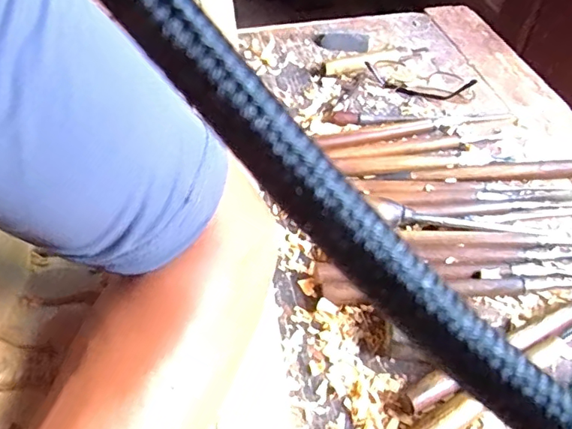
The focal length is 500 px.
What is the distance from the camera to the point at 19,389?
0.292 metres

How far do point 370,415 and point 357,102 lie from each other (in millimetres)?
368

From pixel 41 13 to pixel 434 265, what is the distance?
329 mm

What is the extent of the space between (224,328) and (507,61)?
56.8 cm

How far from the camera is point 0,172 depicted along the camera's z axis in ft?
0.617

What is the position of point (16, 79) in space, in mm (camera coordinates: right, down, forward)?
(-94, -47, 176)

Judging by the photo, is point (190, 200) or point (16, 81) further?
point (190, 200)

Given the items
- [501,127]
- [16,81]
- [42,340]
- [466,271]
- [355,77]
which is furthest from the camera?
[355,77]

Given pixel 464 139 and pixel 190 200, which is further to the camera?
pixel 464 139

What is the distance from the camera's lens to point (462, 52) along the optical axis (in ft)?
2.172

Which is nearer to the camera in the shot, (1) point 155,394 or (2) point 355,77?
(1) point 155,394

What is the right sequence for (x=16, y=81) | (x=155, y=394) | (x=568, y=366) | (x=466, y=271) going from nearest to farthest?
(x=16, y=81) < (x=155, y=394) < (x=568, y=366) < (x=466, y=271)

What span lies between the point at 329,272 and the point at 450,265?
0.321 ft

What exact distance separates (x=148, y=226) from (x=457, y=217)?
11.71 inches

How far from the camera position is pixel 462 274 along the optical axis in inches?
15.73

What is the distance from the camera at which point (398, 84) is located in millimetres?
606

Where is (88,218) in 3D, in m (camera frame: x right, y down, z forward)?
(-0.083, 0.002, 0.211)

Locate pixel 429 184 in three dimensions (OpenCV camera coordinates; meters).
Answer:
(0.135, -0.028, 0.474)

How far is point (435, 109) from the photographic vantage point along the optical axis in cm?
57.2

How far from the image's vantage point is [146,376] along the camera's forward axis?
226 mm

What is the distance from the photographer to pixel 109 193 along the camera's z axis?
0.210 metres

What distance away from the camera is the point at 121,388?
22.5 centimetres
